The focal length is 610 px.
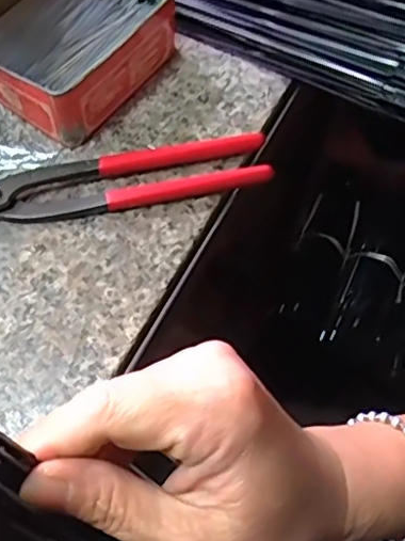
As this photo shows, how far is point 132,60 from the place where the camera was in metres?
0.405

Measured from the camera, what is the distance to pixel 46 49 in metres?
0.414

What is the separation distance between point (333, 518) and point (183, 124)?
28.5cm

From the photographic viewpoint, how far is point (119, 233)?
37.8cm

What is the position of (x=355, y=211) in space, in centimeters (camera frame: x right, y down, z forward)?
(25.5, -9.6, 104.4)

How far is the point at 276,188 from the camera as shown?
1012mm

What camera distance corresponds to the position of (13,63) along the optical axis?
40.1 cm

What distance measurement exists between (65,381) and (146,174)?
145 millimetres

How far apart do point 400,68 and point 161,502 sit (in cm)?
32.9

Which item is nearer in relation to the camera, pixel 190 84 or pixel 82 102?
pixel 82 102

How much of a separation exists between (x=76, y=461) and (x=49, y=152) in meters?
0.275

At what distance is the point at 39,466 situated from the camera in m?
0.168

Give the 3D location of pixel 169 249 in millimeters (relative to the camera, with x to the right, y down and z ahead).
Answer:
(-20, -13, 374)

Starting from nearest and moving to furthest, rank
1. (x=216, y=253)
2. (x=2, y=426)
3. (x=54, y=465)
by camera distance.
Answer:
(x=54, y=465)
(x=2, y=426)
(x=216, y=253)

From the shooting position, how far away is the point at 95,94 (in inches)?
15.26

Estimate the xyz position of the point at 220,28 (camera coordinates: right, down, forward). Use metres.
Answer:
(0.012, -0.170, 0.449)

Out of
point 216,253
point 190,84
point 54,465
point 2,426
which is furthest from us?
point 216,253

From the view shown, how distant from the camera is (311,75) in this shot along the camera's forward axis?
42.7cm

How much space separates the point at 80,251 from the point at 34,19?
0.169 metres

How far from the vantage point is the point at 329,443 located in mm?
232

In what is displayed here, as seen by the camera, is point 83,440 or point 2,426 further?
point 2,426

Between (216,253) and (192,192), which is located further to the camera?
(216,253)

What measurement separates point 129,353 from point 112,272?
0.052m
